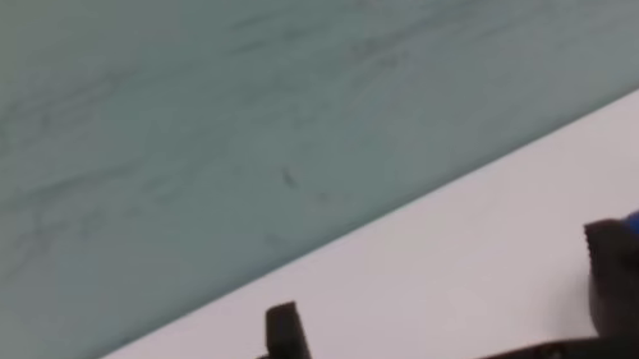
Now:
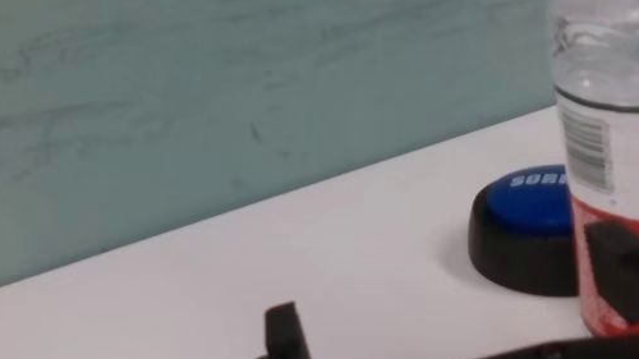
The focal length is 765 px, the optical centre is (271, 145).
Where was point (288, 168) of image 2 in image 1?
[329, 213]
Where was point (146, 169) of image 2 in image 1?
[163, 240]
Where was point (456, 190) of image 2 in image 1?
[543, 226]
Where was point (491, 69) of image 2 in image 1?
[553, 65]
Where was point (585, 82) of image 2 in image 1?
out of view
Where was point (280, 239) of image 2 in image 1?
[339, 313]
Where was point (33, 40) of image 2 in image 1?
[8, 108]
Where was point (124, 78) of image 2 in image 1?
[125, 138]
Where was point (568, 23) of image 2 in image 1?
out of view
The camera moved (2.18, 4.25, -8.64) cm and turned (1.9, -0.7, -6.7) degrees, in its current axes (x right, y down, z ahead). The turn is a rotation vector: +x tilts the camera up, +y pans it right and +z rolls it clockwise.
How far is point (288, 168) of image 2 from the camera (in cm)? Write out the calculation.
In image 1: (329, 213)
Lens distortion: small
Corrected for the turn = (329, 213) rotated by (-1.9, 0.7, 6.7) degrees = (329, 246)
Shift in y = 246 - 168 = 78 px
Pixels from centre = 246 - 145 = 101 px
Depth = (focal length * move down - pixels from centre * move ahead) / shift = (765 * 4.25 - 101 * (-8.64)) / 78 = (3251.25 - (-872.64)) / 78 = 4123.89 / 78 = 52.9 cm
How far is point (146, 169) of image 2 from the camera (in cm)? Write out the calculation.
In image 1: (163, 240)
Lens distortion: small
Corrected for the turn = (163, 240) rotated by (-1.9, 0.7, 6.7) degrees = (160, 253)
Shift in y = 253 - 169 = 84 px
Pixels from centre = 253 - 145 = 108 px
Depth = (focal length * move down - pixels from centre * move ahead) / shift = (765 * 4.25 - 108 * (-8.64)) / 84 = (3251.25 - (-933.12)) / 84 = 4184.37 / 84 = 49.8 cm
